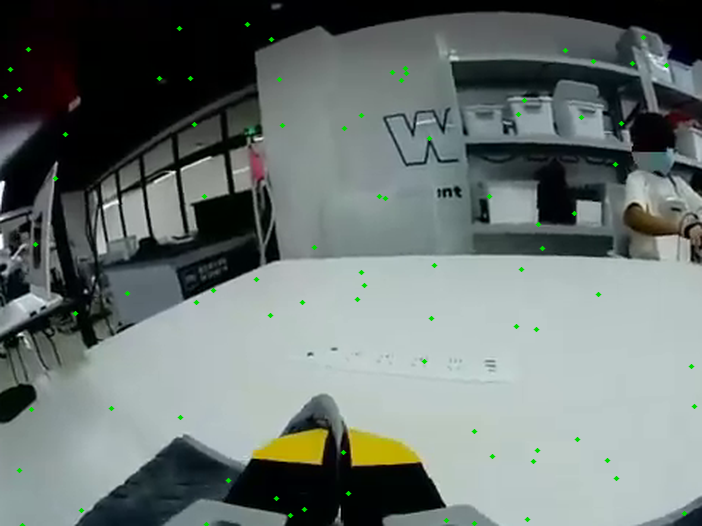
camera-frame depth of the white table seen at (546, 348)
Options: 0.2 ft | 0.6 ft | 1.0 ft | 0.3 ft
1.0 ft
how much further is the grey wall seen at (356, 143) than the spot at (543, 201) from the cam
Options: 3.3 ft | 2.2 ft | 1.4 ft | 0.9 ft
2.2 ft
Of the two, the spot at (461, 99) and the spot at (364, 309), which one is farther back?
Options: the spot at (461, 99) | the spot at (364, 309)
the spot at (461, 99)
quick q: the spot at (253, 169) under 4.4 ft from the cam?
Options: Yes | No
No
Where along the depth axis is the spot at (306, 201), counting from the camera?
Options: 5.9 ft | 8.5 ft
8.5 ft
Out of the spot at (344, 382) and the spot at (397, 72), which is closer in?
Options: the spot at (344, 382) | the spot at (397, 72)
the spot at (344, 382)
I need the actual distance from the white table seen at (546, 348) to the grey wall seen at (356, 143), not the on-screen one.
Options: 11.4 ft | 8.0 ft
8.0 ft
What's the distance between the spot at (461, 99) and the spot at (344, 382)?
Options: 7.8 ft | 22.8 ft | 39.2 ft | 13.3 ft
7.8 ft
